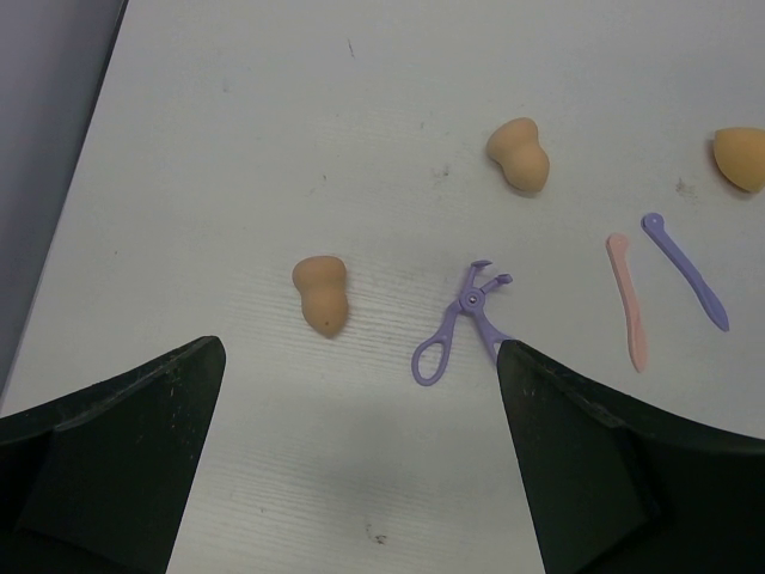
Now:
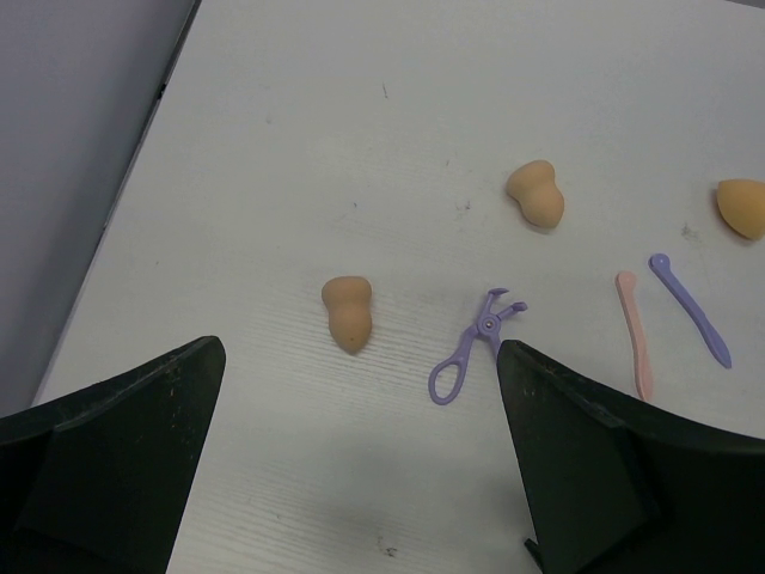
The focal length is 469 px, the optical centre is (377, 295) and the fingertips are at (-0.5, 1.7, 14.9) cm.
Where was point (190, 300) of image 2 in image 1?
[157, 291]
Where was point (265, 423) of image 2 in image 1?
[243, 416]
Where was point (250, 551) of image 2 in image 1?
[235, 547]
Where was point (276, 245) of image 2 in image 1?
[242, 226]
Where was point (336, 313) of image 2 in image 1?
[309, 297]
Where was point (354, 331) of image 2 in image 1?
[329, 315]
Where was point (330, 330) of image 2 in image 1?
[304, 315]
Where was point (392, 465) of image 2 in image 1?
[378, 451]
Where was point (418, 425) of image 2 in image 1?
[403, 408]
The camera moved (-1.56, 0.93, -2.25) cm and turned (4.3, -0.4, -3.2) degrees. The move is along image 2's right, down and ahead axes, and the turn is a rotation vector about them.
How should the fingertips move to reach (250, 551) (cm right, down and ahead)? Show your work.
Same point in image 1: (235, 547)
Lens distortion: small
Without the rotation = (235, 547) rotated by (-4.3, 0.4, 3.2) degrees = (217, 585)
Parallax in y = 585 − 551 = 34 px
Pixels from centre = 585 − 295 = 290 px
Depth = (focal length × move down − pixels from centre × move ahead) ÷ parallax = (469 × 0.93 − 290 × (-2.25)) ÷ 34 = (436.17 − (-652.5)) ÷ 34 = 1088.67 ÷ 34 = 32.0 cm
Right of the camera ≈ -8.8 cm
Down from the camera ≈ 17.7 cm
From the fingertips = (right, down, depth) − fingertips = (-8.8, 17.7, 32.0) − (-0.5, 1.7, 14.9) = (-8.3, 16.0, 17.1) cm
Is that point where the fingertips would close? no
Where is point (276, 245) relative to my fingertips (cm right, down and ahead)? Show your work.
Same point in image 1: (242, 226)
Lens distortion: small
Without the rotation = (242, 226) rotated by (-4.3, 0.4, 3.2) degrees = (250, 254)
Parallax in x = 250 − 276 = -26 px
Pixels from centre = 250 − 377 = -127 px
Depth = (focal length × move right − pixels from centre × move ahead) ÷ parallax = (469 × (-1.56) − (-127) × (-2.25)) ÷ (-26) = (-731.64 − 285.75) ÷ (-26) = -1017.39 ÷ (-26) = 39.1 cm
Right of the camera = (x − centre x) × depth ÷ focal length = (276 − 377) × 39.1 ÷ 469 = -8.4 cm
Down from the camera = (y − centre y) × depth ÷ focal length = (245 − 295) × 39.1 ÷ 469 = -4.2 cm
From the fingertips = (right, down, depth) − fingertips = (-8.4, -4.2, 39.1) − (-0.5, 1.7, 14.9) = (-7.9, -5.9, 24.2) cm
Is that point where the fingertips would close? no
